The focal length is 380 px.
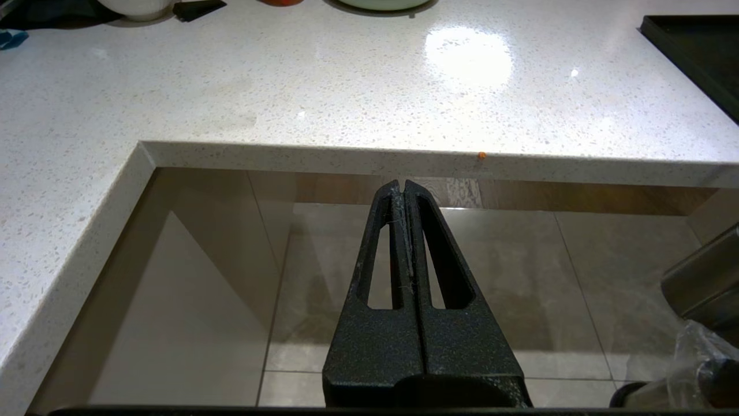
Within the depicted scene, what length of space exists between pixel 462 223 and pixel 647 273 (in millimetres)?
648

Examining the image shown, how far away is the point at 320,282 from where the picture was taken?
1.245 m

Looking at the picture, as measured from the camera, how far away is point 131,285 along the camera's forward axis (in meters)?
0.392

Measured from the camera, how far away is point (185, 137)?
1.254 feet

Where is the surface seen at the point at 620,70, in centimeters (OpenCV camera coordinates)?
(32.5, -18.7, 48.4)

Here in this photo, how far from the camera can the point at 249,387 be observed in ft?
2.836

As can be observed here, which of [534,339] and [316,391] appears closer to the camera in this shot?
[316,391]

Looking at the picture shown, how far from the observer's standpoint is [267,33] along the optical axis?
525 millimetres

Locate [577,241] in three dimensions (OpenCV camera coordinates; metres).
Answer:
(0.763, 0.101, 1.375)

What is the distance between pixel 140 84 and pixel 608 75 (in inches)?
22.60

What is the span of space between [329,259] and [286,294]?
0.188m

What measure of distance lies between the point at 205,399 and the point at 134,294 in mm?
307

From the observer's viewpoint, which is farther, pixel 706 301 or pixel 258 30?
pixel 706 301

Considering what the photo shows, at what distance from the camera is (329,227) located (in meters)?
1.385

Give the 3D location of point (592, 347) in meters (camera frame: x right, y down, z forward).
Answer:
(0.672, 0.401, 1.128)

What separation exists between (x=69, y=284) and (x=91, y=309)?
2.14 inches

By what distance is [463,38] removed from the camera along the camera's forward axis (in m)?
0.531

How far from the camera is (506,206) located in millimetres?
1475

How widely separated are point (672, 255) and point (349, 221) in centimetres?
117.0

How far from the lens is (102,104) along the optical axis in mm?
411

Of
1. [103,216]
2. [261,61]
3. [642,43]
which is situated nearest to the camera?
[103,216]

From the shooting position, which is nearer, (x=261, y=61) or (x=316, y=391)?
(x=261, y=61)

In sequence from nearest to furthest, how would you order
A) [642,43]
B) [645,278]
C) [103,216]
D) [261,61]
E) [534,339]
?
[103,216] → [261,61] → [642,43] → [534,339] → [645,278]
